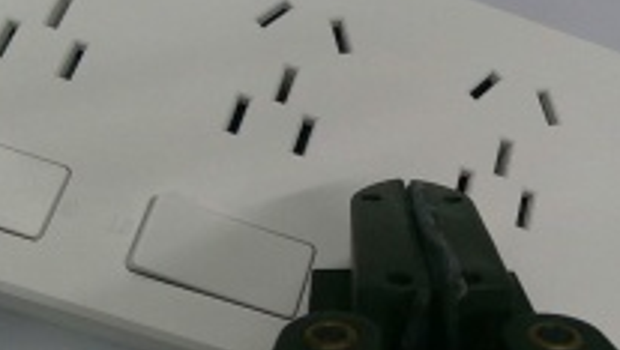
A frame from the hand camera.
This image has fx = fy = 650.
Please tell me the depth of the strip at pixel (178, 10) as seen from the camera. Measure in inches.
5.2 inches, roughly.
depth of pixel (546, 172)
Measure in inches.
4.9 inches or so.
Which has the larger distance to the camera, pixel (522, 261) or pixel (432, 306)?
Pixel (522, 261), I'd say.
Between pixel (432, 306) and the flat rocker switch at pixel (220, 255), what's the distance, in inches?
It's about 1.7 inches.
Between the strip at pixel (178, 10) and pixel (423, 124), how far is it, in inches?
Best guess: 2.1 inches.
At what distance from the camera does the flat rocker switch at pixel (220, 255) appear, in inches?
Maybe 4.4 inches.
